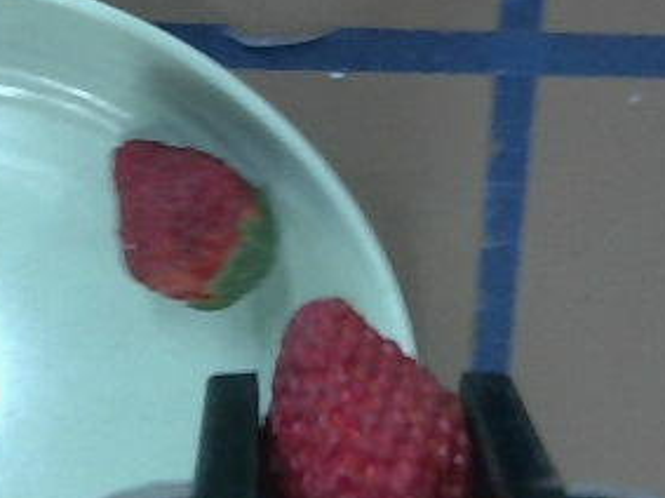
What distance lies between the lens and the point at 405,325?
23.2 cm

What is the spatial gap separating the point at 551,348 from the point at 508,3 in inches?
3.35

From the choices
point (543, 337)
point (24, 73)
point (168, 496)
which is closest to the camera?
point (168, 496)

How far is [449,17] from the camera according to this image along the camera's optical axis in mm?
236

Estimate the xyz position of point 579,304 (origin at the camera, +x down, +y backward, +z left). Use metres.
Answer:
(0.013, -0.267, -0.059)

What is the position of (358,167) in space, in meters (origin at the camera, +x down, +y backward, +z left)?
(-0.018, -0.246, -0.006)

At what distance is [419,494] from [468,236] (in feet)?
0.409

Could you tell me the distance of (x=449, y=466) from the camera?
141 millimetres

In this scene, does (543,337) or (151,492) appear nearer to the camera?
(151,492)

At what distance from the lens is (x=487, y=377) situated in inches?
6.09

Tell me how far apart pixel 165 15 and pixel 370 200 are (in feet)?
0.203

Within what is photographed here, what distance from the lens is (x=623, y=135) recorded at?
252mm

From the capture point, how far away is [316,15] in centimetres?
23.2

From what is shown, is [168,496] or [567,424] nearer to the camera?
[168,496]

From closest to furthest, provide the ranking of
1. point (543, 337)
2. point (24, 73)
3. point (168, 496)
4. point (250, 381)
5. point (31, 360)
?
point (168, 496), point (250, 381), point (24, 73), point (31, 360), point (543, 337)

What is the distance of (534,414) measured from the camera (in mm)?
276

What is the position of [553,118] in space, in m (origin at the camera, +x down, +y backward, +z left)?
(-0.029, -0.248, -0.050)

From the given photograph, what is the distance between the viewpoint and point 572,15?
24.0 centimetres

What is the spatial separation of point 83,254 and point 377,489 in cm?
12.2

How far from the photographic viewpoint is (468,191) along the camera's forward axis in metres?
0.252

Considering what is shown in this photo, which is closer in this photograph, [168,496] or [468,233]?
[168,496]

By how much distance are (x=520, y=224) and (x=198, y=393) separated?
84 millimetres
